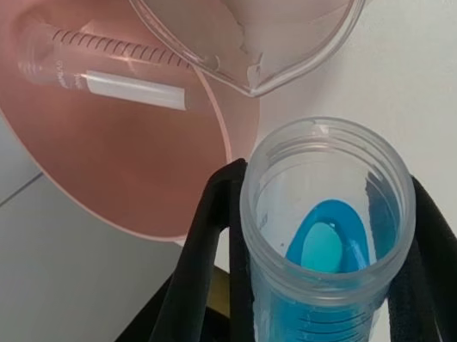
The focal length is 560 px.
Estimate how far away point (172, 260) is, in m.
0.88
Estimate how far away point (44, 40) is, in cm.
27.8
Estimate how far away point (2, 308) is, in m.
0.51
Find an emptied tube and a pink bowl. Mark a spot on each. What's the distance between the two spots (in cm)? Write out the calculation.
Emptied tube: at (77, 60), depth ≈ 27.5 cm
Pink bowl: at (130, 155), depth ≈ 32.9 cm
Difference across the image ≈ 4.5 cm
Depth difference = 32.9 - 27.5 = 5.4 cm
Total distance = sqrt(difference across the image^2 + depth difference^2) = sqrt(4.5^2 + 5.4^2) = 7.0 cm
